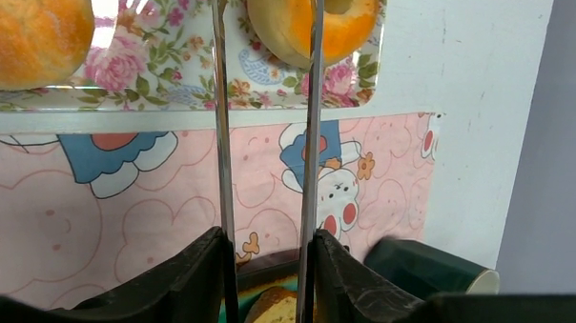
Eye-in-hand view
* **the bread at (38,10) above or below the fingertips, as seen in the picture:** above
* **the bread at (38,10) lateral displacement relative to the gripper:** 91 millimeters to the left
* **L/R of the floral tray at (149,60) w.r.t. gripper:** left
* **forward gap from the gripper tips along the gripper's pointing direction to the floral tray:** 111 millimeters
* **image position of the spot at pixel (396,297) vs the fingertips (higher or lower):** lower
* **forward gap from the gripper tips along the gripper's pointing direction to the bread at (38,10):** 66 millimeters
